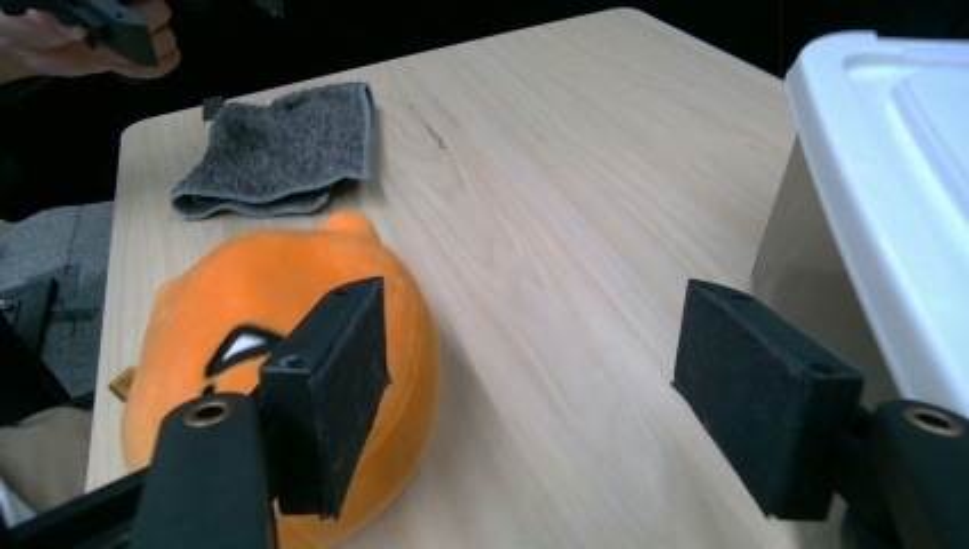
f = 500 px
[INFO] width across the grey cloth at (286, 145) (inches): 5.3
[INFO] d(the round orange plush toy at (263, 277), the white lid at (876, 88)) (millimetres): 260
